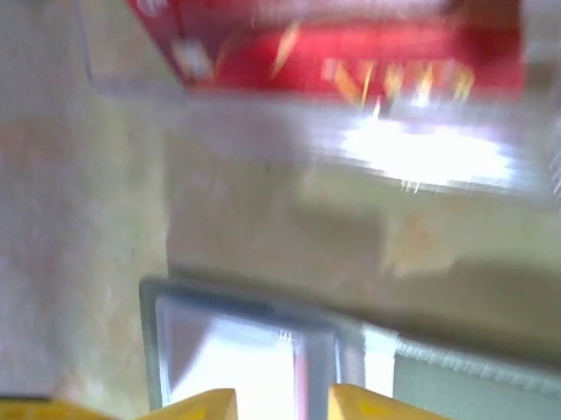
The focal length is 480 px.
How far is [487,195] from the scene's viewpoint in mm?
108

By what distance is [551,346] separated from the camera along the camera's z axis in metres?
0.103

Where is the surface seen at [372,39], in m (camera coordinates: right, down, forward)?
(0.016, -0.030, 0.085)

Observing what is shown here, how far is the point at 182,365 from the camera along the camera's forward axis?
16.1 centimetres

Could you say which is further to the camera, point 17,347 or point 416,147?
point 17,347

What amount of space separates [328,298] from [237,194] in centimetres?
4.4

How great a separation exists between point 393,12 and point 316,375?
3.72 inches

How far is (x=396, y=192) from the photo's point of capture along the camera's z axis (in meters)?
0.121

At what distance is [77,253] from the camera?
0.712 feet

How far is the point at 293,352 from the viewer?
132 millimetres

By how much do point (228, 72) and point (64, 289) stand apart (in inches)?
6.53

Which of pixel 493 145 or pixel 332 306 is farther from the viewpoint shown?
pixel 332 306

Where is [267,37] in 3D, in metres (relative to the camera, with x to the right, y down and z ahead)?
(-0.003, -0.035, 0.097)

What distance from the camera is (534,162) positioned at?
101 millimetres

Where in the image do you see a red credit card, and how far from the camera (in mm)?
(367, 52), 88 mm

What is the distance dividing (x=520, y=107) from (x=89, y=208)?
0.172 metres

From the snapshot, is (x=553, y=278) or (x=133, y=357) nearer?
(x=553, y=278)

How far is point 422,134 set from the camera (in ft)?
0.376
